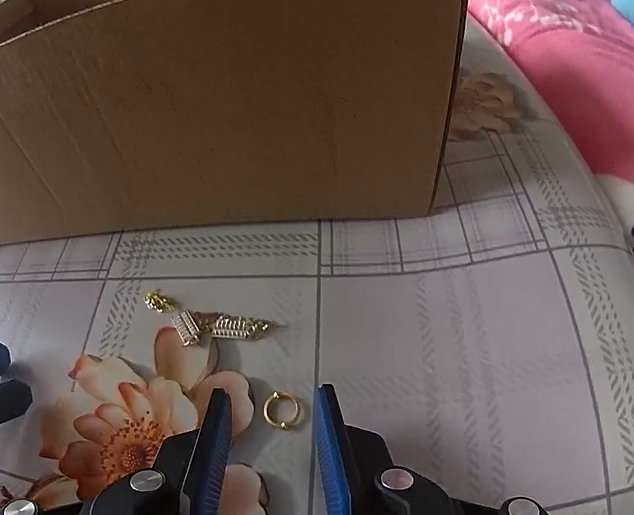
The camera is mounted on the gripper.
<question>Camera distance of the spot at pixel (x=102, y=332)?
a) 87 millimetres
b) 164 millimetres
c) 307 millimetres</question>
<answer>b) 164 millimetres</answer>
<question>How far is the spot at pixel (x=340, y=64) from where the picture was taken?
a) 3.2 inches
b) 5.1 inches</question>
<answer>b) 5.1 inches</answer>
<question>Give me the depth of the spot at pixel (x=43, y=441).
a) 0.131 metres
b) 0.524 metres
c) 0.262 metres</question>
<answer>a) 0.131 metres</answer>
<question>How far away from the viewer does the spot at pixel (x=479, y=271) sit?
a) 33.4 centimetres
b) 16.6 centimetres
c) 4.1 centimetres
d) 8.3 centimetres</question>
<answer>b) 16.6 centimetres</answer>
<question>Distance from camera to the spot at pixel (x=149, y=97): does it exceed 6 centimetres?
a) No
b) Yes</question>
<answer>b) Yes</answer>
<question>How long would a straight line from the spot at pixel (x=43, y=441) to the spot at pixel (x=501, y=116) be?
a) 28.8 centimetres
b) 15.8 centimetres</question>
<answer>a) 28.8 centimetres</answer>
